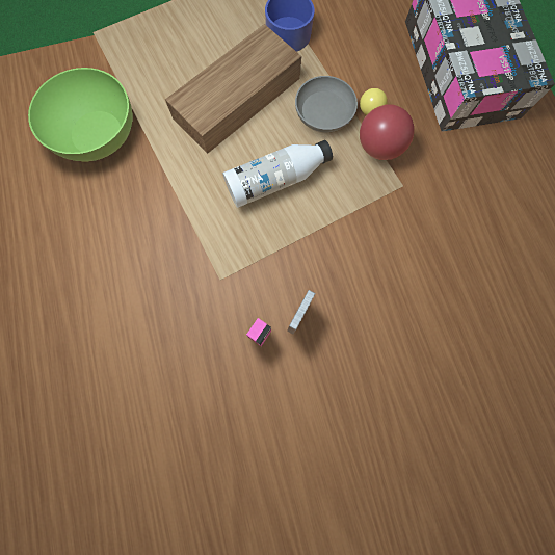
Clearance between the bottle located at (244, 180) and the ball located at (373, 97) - 0.085 meters
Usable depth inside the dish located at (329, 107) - 0.020 meters
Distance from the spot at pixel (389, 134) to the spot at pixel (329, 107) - 0.127 meters
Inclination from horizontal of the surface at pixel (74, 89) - 65 degrees
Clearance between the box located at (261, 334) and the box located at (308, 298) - 0.021 meters
